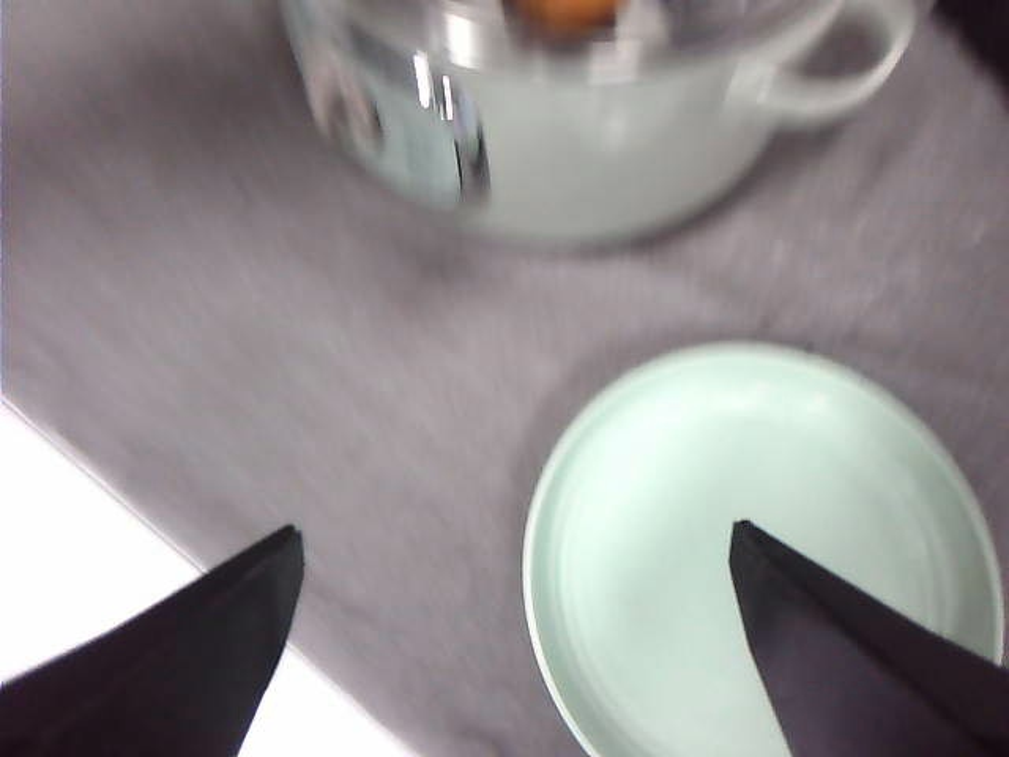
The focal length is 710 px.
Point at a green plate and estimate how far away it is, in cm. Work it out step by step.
Pixel: (719, 434)
Endpoints: (533, 643), (948, 454)
Span in the image = sqrt((948 - 533)^2 + (643 - 454)^2) = 456 px
Real span: about 20.1 cm
Depth = focal length * real span / span in the image = 710 * 20.1 / 456 = 31.3 cm
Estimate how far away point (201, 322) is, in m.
0.364
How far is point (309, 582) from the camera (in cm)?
32.6
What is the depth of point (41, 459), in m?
0.344
